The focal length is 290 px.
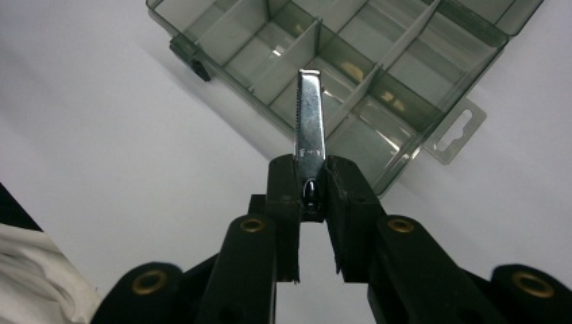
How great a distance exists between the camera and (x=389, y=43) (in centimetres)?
22.1

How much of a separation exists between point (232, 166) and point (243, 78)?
0.067 meters

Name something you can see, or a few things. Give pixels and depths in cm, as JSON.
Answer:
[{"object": "metal hair clip", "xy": [310, 119], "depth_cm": 9.3}]

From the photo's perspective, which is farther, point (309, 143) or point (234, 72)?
point (234, 72)

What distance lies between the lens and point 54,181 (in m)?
0.215

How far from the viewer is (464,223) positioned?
0.631ft

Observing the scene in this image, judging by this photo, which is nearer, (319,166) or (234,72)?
(319,166)

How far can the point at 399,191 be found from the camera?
19.9cm

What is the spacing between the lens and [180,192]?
207 mm

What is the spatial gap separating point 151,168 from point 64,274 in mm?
118

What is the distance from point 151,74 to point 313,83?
0.179 meters

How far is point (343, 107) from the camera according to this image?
0.576 ft

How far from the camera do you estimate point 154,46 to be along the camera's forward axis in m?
0.233

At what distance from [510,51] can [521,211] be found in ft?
0.381

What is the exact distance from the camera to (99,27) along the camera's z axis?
240 millimetres

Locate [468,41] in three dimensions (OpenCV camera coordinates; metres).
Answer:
(0.136, -0.090, 0.216)

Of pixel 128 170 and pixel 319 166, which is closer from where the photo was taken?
pixel 319 166

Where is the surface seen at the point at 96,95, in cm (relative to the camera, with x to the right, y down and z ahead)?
(-14.7, -5.2, 22.7)
